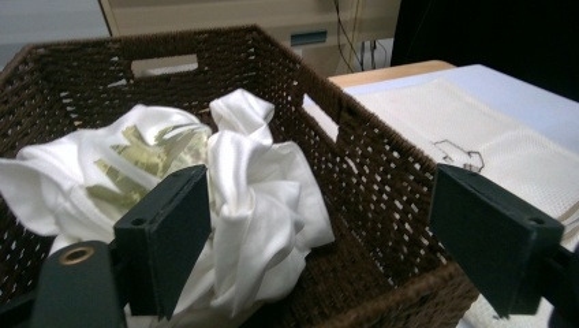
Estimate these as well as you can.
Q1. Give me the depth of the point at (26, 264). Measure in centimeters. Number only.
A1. 20.6

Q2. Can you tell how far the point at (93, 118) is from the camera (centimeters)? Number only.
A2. 36.2

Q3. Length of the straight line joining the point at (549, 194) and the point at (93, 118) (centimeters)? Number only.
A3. 53.2

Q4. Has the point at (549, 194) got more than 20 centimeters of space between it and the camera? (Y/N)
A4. Y

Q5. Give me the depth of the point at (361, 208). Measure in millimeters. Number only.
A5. 250

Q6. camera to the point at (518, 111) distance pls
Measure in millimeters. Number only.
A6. 463

